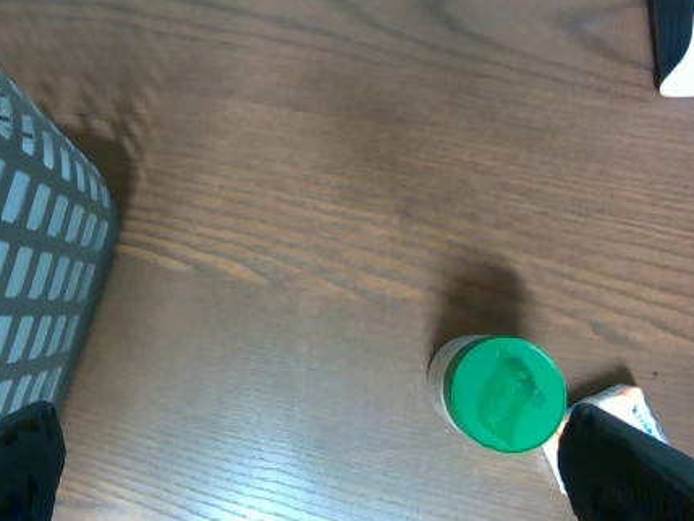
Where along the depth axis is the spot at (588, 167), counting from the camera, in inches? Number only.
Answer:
16.3
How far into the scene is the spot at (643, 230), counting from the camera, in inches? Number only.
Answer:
16.1
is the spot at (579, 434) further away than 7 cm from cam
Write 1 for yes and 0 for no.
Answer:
1
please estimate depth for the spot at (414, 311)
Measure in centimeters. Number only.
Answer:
39.9
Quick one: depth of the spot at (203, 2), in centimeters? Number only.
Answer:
43.1
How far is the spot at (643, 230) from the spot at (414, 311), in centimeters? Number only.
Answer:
18.2
